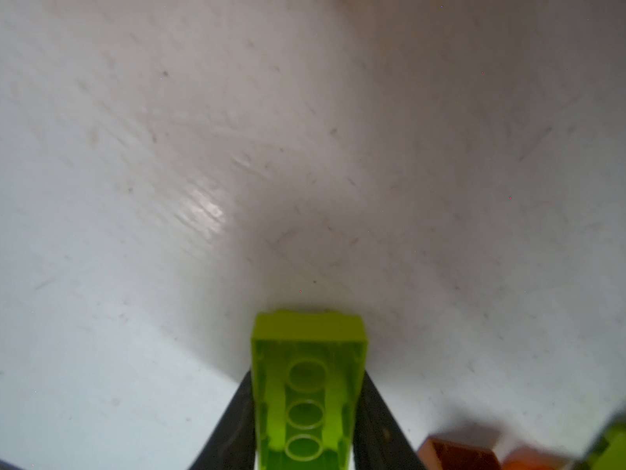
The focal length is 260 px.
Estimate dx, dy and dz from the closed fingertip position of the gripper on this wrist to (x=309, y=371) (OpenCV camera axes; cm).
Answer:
(0.3, -1.1, -1.6)

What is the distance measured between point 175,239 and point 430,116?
7.3 centimetres

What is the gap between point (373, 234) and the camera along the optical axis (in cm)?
7.5

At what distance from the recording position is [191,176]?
66 mm

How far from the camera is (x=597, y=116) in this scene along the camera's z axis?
65mm

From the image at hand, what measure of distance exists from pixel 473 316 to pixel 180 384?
0.104m

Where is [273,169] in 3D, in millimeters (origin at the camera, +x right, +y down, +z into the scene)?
(-10, -16, 67)

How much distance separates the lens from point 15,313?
0.261ft

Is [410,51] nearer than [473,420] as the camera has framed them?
Yes

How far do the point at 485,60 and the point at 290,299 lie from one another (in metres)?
0.075

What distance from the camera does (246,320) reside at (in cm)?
8.5

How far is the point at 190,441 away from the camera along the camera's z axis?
0.355 feet

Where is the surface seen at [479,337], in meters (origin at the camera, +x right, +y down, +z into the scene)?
(0.056, 0.032, 0.092)

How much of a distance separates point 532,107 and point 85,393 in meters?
0.161

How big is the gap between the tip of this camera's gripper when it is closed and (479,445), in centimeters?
8.4

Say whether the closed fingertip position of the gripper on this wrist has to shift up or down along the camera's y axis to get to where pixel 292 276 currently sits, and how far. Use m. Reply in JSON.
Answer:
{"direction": "up", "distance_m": 0.037}

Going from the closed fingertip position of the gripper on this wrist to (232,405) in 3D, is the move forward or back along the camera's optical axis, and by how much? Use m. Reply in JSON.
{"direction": "back", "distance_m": 0.020}

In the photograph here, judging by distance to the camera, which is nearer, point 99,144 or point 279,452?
point 99,144

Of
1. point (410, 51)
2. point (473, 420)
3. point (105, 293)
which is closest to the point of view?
point (410, 51)

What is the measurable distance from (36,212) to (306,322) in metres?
0.079

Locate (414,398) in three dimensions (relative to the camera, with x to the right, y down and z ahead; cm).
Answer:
(3.8, 5.8, 10.3)

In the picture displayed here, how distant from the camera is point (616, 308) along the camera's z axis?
0.294 ft

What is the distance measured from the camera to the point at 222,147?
6.4 centimetres

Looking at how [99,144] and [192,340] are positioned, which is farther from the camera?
[192,340]

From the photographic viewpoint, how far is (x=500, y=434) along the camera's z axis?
11.4 centimetres

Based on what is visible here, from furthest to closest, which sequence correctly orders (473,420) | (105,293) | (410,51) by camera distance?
(473,420) > (105,293) > (410,51)

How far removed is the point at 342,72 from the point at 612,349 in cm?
12.7
